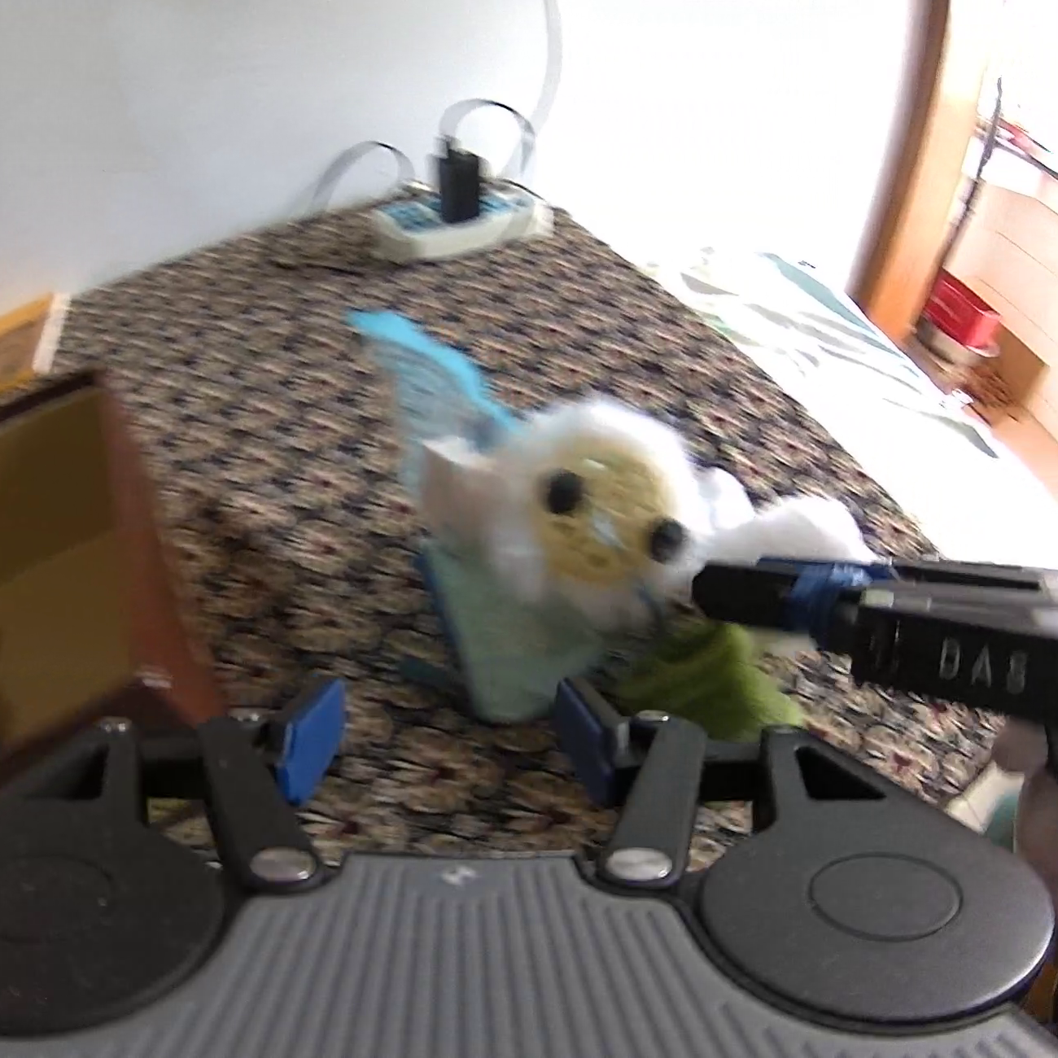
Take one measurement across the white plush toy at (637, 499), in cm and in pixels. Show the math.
Physical size ≈ 8.8 cm
Edge pixels: (611, 401), (664, 596)
Size in the image = √((664 − 611)² + (596 − 401)²) = 202 px
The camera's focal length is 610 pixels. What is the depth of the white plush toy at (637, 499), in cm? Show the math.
Depth = focal length × physical size / size in the image = 610 × 8.8 / 202 = 26.6 cm
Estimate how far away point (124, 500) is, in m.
0.209
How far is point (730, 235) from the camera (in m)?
0.888
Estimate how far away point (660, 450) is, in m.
0.253
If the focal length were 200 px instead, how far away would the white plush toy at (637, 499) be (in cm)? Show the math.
Depth = focal length × physical size / size in the image = 200 × 8.8 / 202 = 8.7 cm
